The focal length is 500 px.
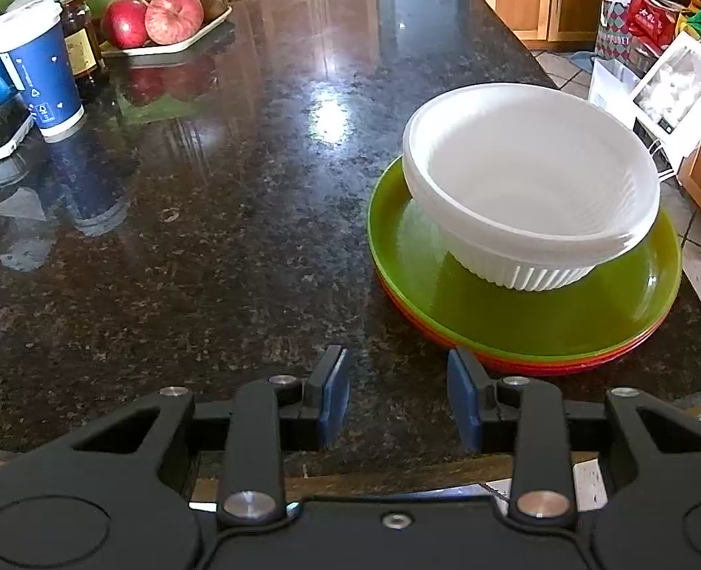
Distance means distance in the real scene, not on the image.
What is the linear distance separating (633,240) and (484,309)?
0.320 feet

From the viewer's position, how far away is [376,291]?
0.301 metres

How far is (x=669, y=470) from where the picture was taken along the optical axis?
0.061 metres

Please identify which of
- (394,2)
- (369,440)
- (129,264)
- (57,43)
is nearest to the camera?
(369,440)

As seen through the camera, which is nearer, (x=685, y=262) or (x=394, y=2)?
(x=394, y=2)

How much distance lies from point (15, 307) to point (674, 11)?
2.302 meters

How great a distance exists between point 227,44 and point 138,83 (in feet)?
0.435

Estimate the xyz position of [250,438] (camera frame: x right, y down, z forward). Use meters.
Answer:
(-0.017, 0.026, 0.079)

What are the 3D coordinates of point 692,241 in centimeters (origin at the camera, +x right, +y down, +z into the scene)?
(132.0, -14.3, 159.0)

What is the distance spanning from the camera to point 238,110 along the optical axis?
46.5 cm

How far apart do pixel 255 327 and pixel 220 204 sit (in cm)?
12.5

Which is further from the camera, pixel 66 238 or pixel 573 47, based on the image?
pixel 573 47

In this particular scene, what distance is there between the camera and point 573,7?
8.012 ft

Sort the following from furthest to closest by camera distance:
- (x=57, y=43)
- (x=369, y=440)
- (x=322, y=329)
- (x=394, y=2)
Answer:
(x=394, y=2) → (x=57, y=43) → (x=322, y=329) → (x=369, y=440)

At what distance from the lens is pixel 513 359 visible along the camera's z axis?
0.232m

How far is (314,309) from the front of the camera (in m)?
0.297

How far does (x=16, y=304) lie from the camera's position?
12.80 inches

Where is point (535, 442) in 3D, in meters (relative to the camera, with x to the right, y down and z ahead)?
(0.030, 0.026, 0.075)

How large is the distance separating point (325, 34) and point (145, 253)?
15.63 inches

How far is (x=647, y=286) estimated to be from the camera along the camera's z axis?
10.42 inches

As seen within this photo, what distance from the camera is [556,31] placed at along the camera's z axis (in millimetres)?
2589

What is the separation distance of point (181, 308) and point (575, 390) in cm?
24.1

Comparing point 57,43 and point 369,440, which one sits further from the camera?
point 57,43
